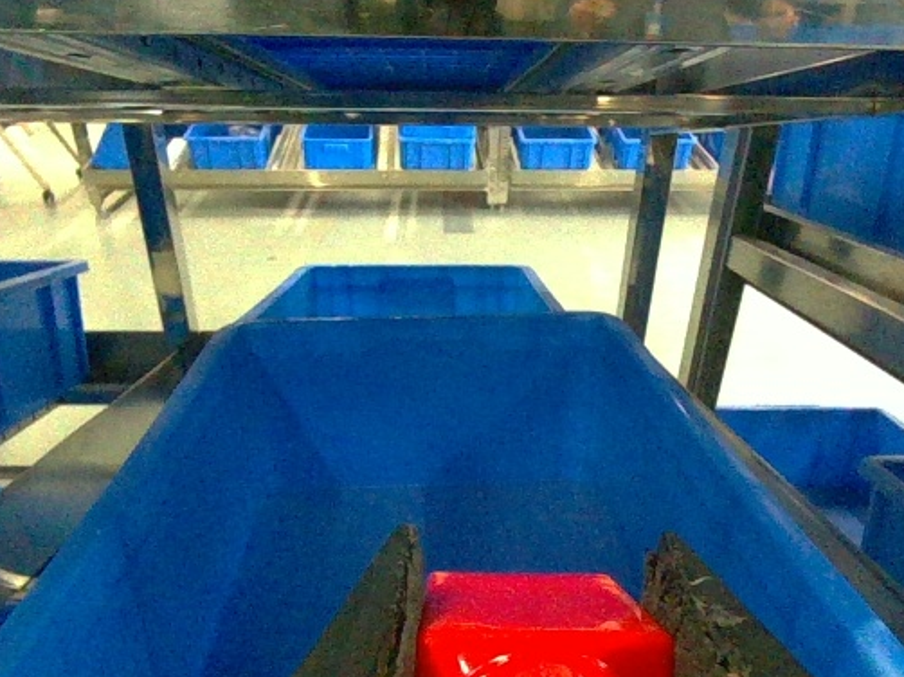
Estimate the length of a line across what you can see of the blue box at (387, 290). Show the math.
Physical size ≈ 33.4 cm
Endpoints: (272, 292), (546, 288)
Apparent size = √((546 - 272)² + (292 - 288)²) = 274 px
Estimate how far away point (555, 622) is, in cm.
8.6
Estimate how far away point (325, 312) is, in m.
1.030
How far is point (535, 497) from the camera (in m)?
0.641
